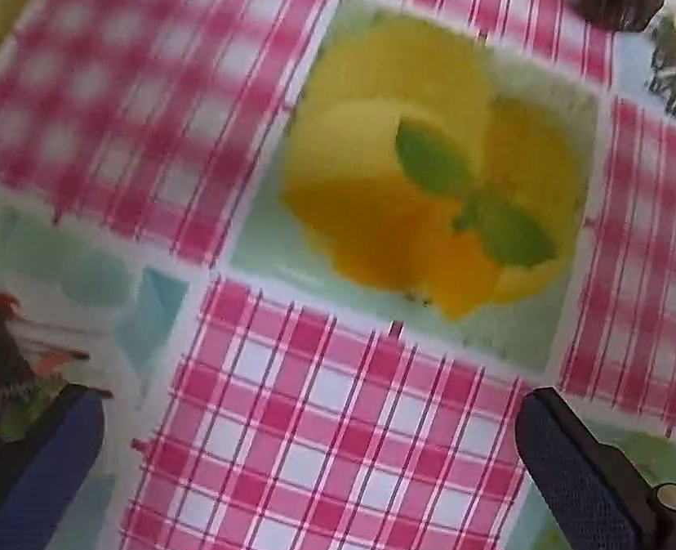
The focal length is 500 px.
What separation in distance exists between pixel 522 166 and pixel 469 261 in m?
0.04

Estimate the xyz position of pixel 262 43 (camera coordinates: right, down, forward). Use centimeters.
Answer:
(-2.7, -8.5, 16.9)

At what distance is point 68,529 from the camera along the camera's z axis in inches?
5.43

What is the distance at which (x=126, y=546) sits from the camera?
5.46 inches

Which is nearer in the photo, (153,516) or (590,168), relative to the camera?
(153,516)

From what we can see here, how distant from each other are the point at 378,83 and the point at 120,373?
13.4cm

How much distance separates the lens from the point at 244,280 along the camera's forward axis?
0.517 ft

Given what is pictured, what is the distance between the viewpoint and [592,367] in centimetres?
16.3

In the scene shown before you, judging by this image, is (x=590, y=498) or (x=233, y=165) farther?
(x=233, y=165)

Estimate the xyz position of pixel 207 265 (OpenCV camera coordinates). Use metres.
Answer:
(-0.042, -0.003, 0.157)

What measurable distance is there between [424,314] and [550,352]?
0.05 metres

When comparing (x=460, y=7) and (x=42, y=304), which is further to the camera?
(x=460, y=7)

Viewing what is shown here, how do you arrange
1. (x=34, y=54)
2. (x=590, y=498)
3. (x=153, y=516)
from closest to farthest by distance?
(x=590, y=498)
(x=153, y=516)
(x=34, y=54)

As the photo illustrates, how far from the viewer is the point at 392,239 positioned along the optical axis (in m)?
0.16

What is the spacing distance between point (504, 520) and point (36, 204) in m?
0.20

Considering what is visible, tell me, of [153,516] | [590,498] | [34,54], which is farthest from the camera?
[34,54]

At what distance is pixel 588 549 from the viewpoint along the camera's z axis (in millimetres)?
76

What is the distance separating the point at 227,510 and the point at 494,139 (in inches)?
6.13

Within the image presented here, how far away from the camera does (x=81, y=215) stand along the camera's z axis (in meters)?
0.15

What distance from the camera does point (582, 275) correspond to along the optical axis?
0.547ft

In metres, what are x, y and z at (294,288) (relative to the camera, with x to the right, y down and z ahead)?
(-0.014, 0.004, 0.159)

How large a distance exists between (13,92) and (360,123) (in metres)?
0.14

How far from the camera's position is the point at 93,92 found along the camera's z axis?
16.1 centimetres
